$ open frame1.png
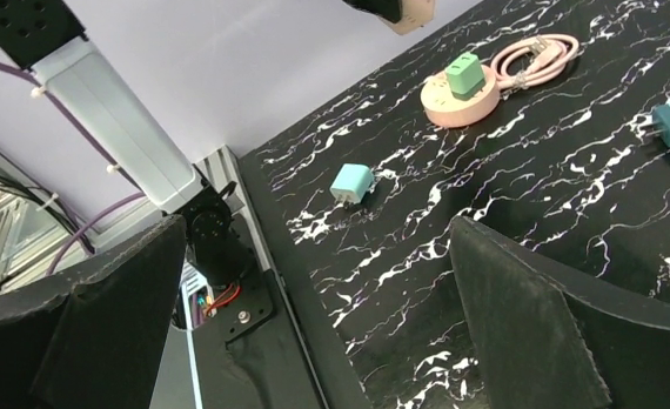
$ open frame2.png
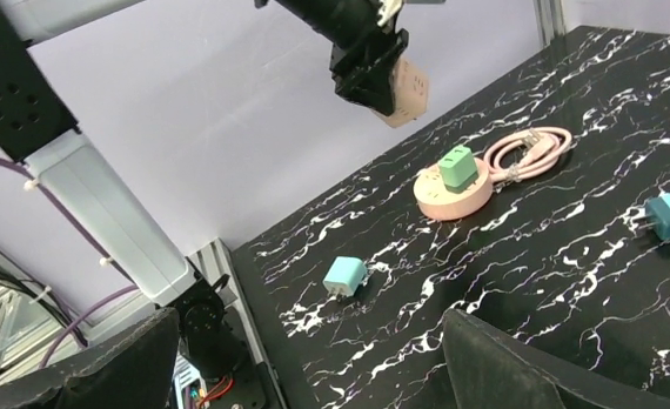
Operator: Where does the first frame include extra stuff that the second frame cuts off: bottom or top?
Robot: Bottom
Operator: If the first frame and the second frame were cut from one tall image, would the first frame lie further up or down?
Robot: Down
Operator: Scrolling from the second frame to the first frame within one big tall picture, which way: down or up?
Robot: Down
